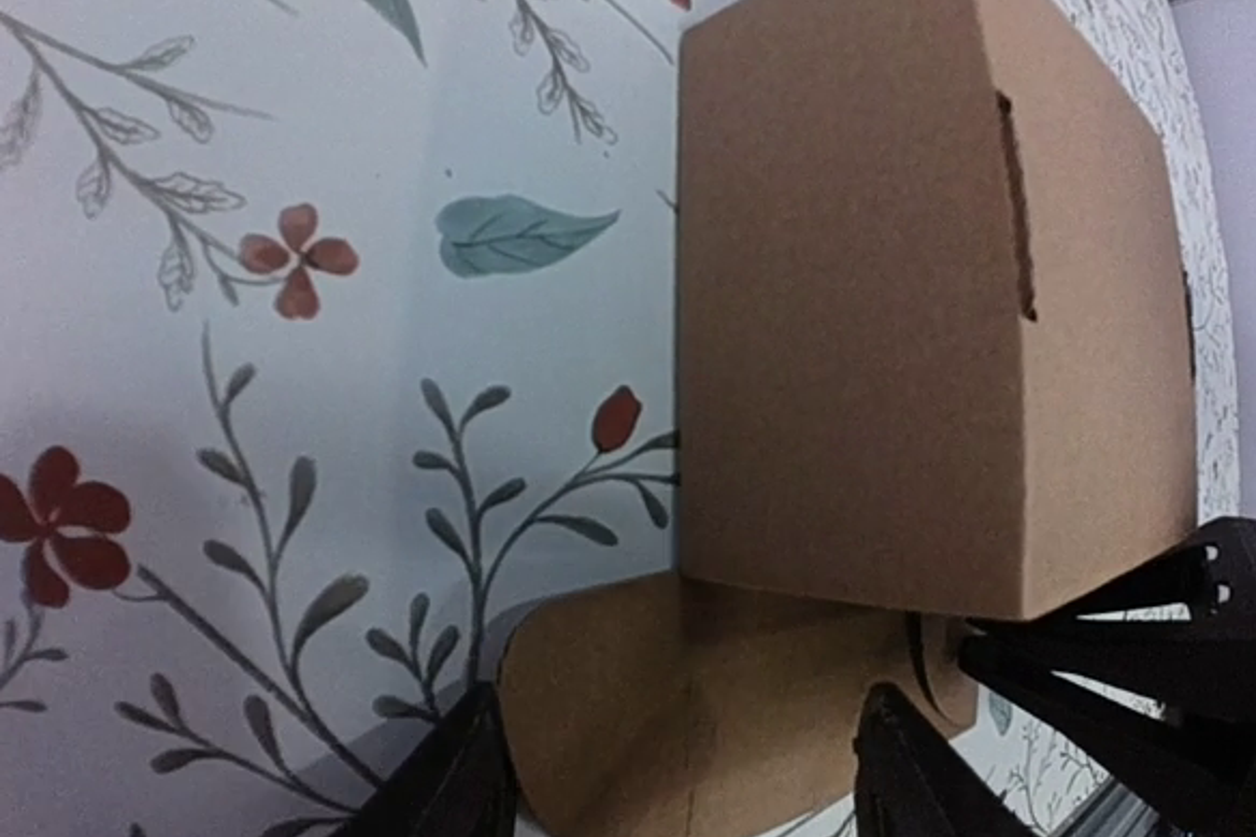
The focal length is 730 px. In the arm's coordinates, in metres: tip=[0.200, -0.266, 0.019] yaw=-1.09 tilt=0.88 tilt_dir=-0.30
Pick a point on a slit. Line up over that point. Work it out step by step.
Slit: at (1005, 108)
Spot straight below the gripper: (610, 693)
Gap right in the image ≈ 0.022 m
Gap up in the image ≈ 0.082 m
Image right, in the arm's axes = (cos(yaw), sin(yaw)) = (cos(-1.09), sin(-1.09)) = (0.462, -0.887)
Image up, in the arm's axes = (-sin(yaw), cos(yaw)) = (0.887, 0.462)
Move = gap right * image right + gap up * image up = 0.022 * (0.462, -0.887) + 0.082 * (0.887, 0.462) = (0.083, 0.018) m
New position = tip + move = (0.200, -0.266) + (0.083, 0.018) = (0.283, -0.248) m
Distance to move = sqrt(0.083^2 + 0.018^2) = 0.085 m
Lined up before the move (within 0.02 m)? 0.085 >= 0.02, so no
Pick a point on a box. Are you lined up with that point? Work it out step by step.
Box: at (938, 399)
Spot straight below the gripper: (610, 693)
Gap right in the image ≈ 0.016 m
Gap up in the image ≈ 0.044 m
Image right, in the arm's axes = (cos(yaw), sin(yaw)) = (cos(-1.09), sin(-1.09)) = (0.462, -0.887)
Image up, in the arm's axes = (-sin(yaw), cos(yaw)) = (0.887, 0.462)
Move = gap right * image right + gap up * image up = 0.016 * (0.462, -0.887) + 0.044 * (0.887, 0.462) = (0.046, 0.006) m
New position = tip + move = (0.200, -0.266) + (0.046, 0.006) = (0.246, -0.260) m
Distance to move = sqrt(0.046^2 + 0.006^2) = 0.046 m
Lined up (within 0.02 m)? 0.046 >= 0.02, so no
